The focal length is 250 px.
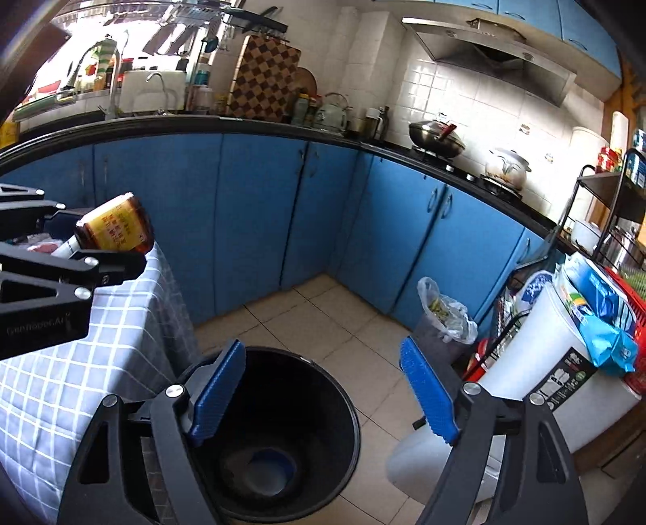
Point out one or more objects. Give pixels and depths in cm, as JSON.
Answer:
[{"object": "black bin", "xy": [283, 444], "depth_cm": 37.7}]

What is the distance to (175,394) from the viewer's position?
2.62 inches

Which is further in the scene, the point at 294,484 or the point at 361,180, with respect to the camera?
the point at 361,180

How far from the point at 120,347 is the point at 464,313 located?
1098mm

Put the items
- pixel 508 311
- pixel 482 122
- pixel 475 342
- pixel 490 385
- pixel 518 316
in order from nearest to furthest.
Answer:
pixel 490 385 → pixel 518 316 → pixel 508 311 → pixel 475 342 → pixel 482 122

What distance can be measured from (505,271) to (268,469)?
1033mm

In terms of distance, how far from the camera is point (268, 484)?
296 mm

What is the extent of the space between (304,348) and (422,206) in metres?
0.784

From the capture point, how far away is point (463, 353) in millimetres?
902

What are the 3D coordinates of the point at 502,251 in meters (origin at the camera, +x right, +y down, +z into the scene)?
(0.731, -0.093, 0.808)

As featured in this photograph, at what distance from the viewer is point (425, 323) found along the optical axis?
34.79 inches

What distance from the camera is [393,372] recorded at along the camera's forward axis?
98.7 centimetres

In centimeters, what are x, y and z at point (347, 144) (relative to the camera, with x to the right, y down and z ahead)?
(11.4, -58.0, 99.9)

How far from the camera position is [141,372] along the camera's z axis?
18.4 centimetres

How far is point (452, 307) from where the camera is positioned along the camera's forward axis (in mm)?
933

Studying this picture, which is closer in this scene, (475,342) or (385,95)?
(475,342)

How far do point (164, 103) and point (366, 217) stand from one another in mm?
1081

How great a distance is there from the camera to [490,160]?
3.002 feet
